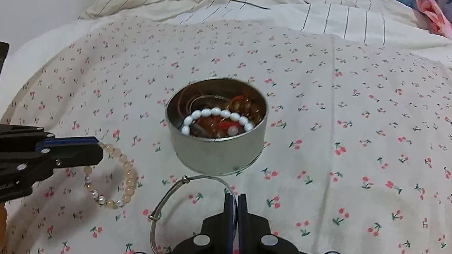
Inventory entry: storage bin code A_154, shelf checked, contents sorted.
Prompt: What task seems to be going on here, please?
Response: Robot grippers seem to be handling bracelets, perhaps to put them away or take them out.

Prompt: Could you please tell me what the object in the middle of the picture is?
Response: It is a round metal container with beaded jewellery inside.

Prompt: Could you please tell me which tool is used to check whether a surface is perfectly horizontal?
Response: A spirit level.

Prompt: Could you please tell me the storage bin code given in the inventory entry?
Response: The storage bin code is A_154.

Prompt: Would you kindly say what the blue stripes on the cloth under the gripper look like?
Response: That cloth has small red flowers, not blue stripes.

Prompt: Does the round tin @ (216, 141) fit in 0.17m of space side to side?
Response: yes

